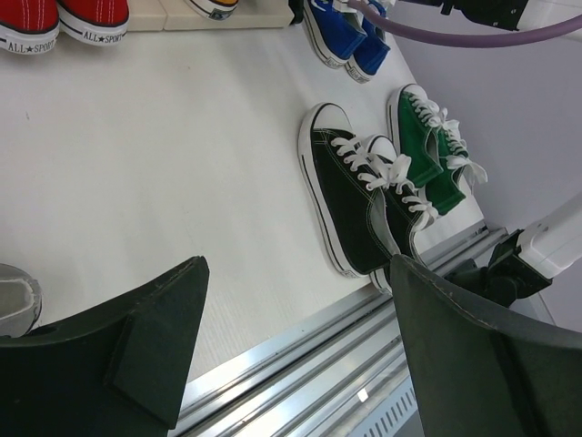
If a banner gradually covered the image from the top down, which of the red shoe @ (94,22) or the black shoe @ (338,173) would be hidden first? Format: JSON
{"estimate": "the red shoe"}
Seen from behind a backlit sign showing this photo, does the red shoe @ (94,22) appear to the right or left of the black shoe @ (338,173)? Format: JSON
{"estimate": "right"}
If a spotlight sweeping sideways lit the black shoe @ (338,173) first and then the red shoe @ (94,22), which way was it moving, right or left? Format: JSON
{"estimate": "left"}
